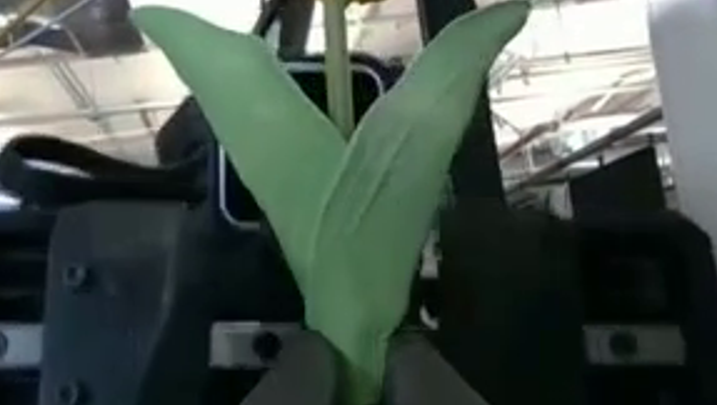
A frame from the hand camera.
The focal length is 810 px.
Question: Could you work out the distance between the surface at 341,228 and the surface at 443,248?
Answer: 2.3 in.

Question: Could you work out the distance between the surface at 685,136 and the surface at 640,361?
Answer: 170.0 in.

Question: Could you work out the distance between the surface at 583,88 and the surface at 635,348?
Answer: 199.3 in.

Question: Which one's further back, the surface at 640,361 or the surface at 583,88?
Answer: The surface at 583,88.

